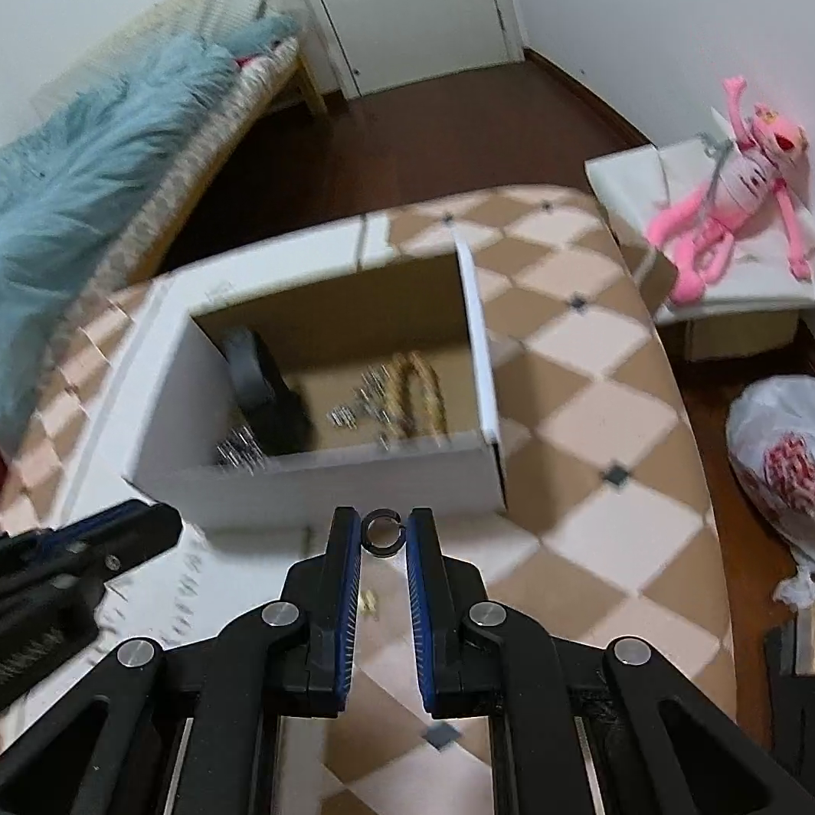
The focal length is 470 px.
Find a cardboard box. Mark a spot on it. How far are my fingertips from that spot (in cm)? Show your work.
Where the fingertips would meet: at (386, 531), depth ≈ 12.9 cm
Cardboard box: at (332, 328), depth ≈ 28.6 cm
Ahead = object depth − fingertip depth = 28.6 − 12.9 = 15.7 cm
Right of the fingertips ≈ -3.2 cm
Down from the fingertips ≈ -8.1 cm
Straight-line distance = √(ahead² + right² + down²) = √(15.7² + (-3.2)² + (-8.1)²) = 18.0 cm
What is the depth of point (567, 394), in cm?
24.4
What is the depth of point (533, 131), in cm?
132.5
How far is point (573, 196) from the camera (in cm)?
34.6
